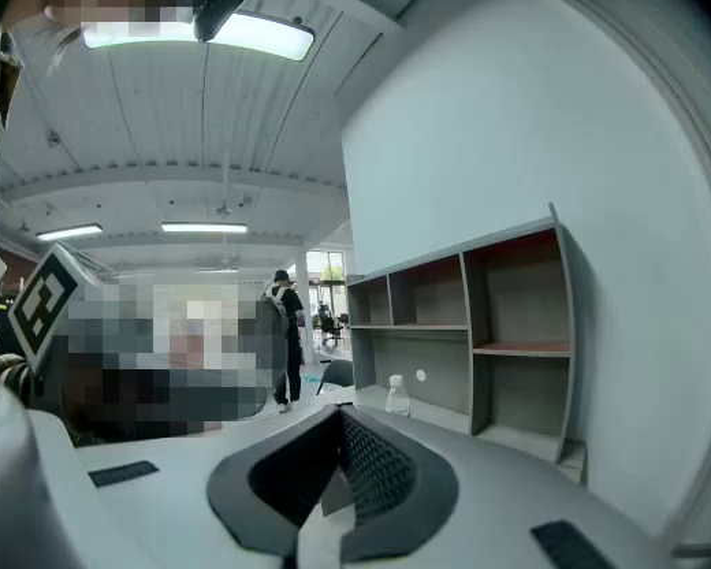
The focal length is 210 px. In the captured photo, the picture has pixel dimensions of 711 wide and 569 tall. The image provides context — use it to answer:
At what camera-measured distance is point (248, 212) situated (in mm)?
3056

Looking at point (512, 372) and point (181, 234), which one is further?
point (181, 234)

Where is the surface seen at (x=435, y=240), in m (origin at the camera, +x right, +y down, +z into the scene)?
(0.309, -0.174, 0.773)

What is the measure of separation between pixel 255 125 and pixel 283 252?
3.07 meters

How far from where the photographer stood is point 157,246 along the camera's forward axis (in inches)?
116.36

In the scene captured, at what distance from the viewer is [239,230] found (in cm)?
272.1

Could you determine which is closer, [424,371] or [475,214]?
[475,214]

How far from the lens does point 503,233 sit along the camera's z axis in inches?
18.80

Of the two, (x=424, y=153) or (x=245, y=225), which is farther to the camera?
(x=245, y=225)

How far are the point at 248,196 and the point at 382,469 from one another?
329.2 cm

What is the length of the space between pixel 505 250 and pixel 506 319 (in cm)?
20.5

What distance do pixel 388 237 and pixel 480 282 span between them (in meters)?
0.51

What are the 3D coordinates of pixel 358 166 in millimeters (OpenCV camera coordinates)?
(27, -727, 1187)

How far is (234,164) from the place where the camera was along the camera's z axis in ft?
6.76

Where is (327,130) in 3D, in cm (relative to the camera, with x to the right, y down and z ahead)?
(-26.7, -158.5, 186.0)

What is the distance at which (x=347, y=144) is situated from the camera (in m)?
1.29

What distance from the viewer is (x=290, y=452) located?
6.2cm

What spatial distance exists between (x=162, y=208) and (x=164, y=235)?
871 mm

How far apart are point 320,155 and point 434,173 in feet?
6.36

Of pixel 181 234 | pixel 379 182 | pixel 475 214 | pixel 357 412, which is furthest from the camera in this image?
pixel 181 234

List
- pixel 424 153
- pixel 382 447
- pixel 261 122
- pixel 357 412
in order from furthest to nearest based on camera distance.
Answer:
pixel 261 122
pixel 424 153
pixel 357 412
pixel 382 447

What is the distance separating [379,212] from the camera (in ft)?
3.43

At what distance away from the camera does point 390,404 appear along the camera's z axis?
1.570 ft
